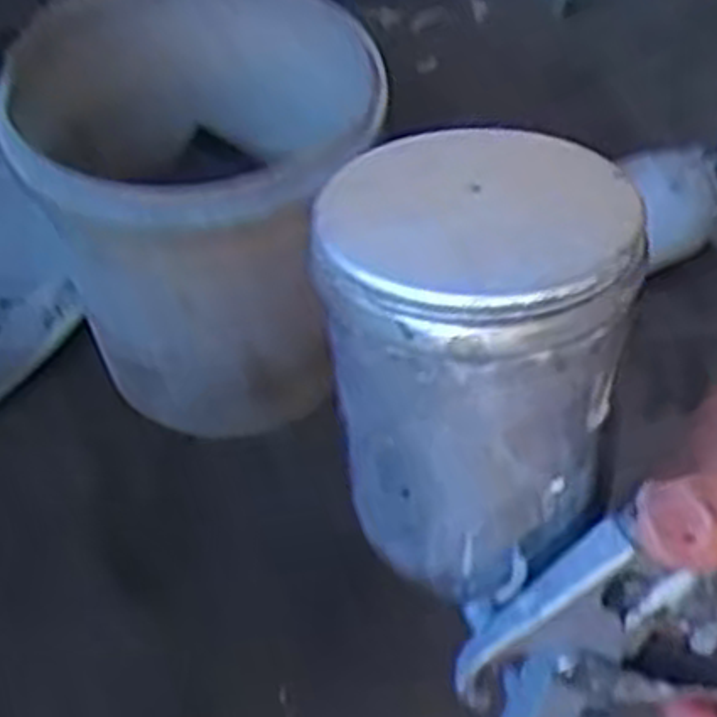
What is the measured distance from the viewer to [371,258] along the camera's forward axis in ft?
0.909

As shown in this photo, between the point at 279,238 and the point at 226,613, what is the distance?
33.1 centimetres

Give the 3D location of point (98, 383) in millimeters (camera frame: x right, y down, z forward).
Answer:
(-221, 22, 1073)

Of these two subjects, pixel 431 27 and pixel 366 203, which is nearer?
pixel 366 203

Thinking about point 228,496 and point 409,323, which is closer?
point 409,323

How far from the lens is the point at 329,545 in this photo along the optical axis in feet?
3.300

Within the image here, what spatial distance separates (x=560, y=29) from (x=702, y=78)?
0.176 m

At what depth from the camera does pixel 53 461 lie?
1045 mm

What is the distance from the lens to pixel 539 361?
10.85 inches

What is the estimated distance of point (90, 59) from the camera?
0.993m

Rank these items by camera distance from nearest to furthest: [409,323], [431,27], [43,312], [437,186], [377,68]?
[409,323] → [437,186] → [377,68] → [43,312] → [431,27]

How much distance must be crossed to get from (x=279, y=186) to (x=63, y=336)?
1.062 feet

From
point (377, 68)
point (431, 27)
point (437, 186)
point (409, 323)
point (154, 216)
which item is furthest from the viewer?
point (431, 27)

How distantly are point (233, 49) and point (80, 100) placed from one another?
0.131 m

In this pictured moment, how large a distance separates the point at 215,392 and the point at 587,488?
0.735 m

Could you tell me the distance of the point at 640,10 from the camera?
4.581 ft

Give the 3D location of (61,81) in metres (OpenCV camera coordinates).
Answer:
(-0.235, -0.220, 1.006)

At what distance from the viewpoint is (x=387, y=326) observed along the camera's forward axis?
273 millimetres

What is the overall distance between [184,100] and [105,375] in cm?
24.1

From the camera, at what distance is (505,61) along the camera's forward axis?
1.364 meters

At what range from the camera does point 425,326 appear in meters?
0.270

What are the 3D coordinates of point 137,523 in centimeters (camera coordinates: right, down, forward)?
(-18.1, 13.6, 102.7)

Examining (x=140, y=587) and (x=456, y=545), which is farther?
(x=140, y=587)
